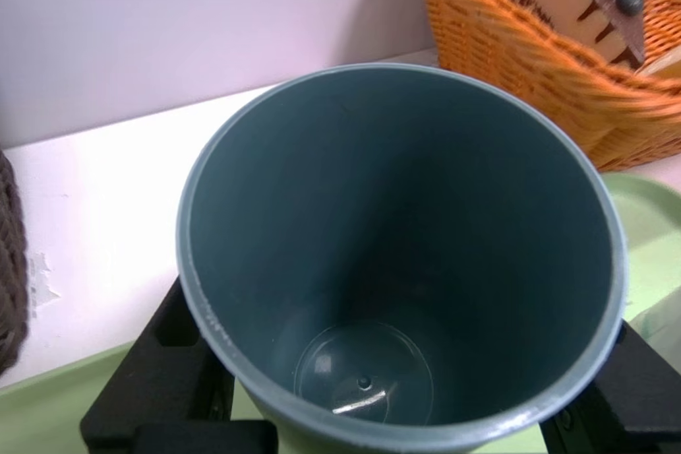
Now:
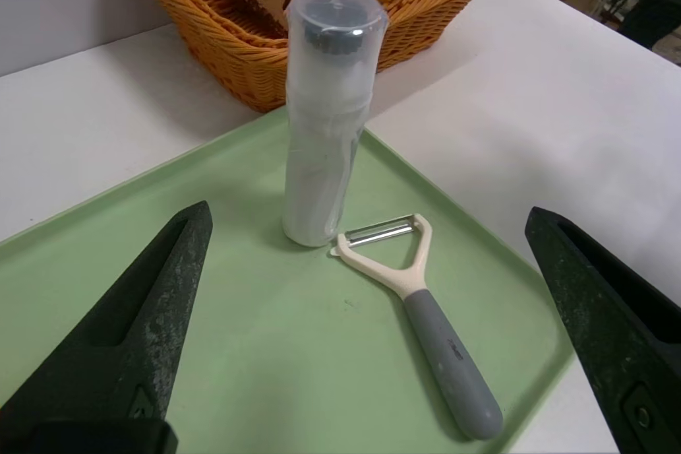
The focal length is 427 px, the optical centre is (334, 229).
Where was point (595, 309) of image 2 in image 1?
on the gripper
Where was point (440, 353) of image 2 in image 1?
out of view
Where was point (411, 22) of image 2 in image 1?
out of view
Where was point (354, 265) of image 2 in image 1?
out of view
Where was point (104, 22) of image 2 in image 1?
[351, 42]
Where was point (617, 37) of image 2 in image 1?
out of view
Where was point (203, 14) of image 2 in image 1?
[534, 34]
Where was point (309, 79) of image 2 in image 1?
out of view
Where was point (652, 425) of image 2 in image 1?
on the gripper
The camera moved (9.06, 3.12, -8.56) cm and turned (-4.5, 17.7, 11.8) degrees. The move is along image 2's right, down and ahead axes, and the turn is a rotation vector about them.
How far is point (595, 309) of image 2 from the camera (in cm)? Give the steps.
Same point in image 1: it moves with the camera, so can't triangulate
Estimated depth ≈ 8.9 cm
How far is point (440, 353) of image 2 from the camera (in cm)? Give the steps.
Same point in image 1: out of view, so can't triangulate
Estimated depth ≈ 23.2 cm
